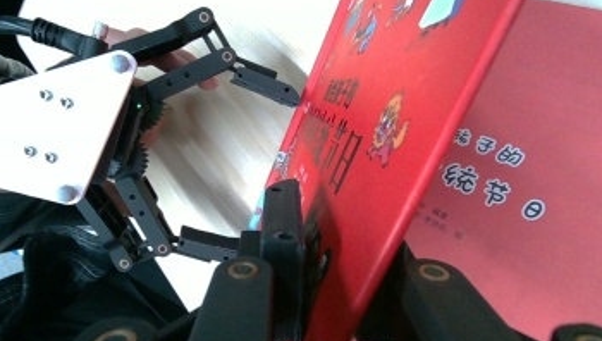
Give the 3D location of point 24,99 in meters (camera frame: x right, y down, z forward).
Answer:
(-0.101, -0.026, 0.131)

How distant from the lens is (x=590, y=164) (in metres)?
0.170

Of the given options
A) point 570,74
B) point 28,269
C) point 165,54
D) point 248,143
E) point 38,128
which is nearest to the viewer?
point 38,128

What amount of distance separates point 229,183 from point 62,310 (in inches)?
10.16

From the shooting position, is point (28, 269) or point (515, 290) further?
point (28, 269)

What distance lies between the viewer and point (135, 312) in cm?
35.9

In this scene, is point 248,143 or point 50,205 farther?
point 50,205

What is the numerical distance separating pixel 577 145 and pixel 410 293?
15.1cm

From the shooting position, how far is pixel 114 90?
0.141 meters

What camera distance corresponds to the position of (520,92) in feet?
0.594

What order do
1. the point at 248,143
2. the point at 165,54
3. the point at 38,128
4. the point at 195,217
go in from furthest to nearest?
the point at 195,217 > the point at 248,143 > the point at 165,54 > the point at 38,128

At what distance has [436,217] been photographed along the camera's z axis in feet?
0.660

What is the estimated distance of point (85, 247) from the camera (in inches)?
14.75

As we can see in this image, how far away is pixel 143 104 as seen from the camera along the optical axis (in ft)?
0.614

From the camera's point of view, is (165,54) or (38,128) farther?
(165,54)

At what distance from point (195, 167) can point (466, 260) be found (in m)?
0.185

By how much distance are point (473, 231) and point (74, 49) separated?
0.694 feet

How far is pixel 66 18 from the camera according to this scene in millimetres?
343

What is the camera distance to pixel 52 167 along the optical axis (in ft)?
0.447

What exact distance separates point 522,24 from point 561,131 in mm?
52

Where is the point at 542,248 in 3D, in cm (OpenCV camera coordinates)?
(11.3, 3.7, 17.9)

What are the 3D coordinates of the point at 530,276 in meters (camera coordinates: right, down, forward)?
(0.108, 0.050, 0.180)

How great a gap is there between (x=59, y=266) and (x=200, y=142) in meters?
0.248
